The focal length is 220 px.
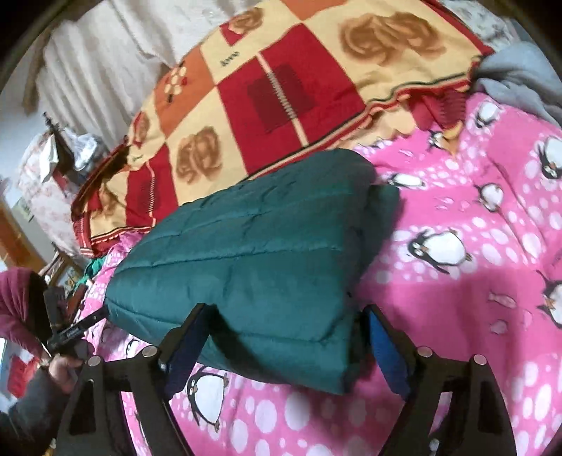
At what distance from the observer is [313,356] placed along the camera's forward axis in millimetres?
87

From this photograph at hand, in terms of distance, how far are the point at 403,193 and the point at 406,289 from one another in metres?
0.14

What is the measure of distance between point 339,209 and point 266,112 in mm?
360

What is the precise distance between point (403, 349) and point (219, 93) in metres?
0.58

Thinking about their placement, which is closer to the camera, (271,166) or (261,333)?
(261,333)

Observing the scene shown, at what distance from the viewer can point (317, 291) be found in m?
0.10

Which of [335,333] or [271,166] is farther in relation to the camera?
[271,166]

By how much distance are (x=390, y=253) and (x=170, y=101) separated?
0.71 m

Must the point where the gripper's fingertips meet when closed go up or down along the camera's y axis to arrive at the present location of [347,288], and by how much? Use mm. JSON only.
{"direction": "up", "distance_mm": 18}

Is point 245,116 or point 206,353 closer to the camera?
point 206,353

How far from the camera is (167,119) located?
51.8 centimetres

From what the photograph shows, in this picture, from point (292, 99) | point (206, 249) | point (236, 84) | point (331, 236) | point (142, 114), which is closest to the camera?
point (331, 236)

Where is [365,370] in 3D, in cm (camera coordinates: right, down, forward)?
(4.7, 7.0, 10.4)

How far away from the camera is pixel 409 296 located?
12.6cm

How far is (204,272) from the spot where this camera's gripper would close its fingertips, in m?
0.06

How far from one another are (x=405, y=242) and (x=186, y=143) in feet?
1.92

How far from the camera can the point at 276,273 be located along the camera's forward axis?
0.11 m

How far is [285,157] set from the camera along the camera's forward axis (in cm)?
39.2

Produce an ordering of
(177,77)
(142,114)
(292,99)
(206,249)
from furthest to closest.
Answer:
1. (142,114)
2. (177,77)
3. (292,99)
4. (206,249)

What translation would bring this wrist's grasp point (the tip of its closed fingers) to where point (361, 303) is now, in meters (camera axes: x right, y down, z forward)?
(0.054, 0.002, 0.012)

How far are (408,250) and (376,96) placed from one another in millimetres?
281

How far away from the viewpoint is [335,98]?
12.06 inches

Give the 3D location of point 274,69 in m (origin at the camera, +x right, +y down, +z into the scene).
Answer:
(-0.018, -0.372, 0.336)

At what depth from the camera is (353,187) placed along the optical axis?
0.481 ft

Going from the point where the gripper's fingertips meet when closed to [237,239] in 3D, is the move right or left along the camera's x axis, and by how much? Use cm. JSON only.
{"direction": "left", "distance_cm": 3.2}

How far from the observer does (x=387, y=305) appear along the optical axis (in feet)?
0.42

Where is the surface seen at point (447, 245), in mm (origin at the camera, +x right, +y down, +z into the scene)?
(134, -3, 140)
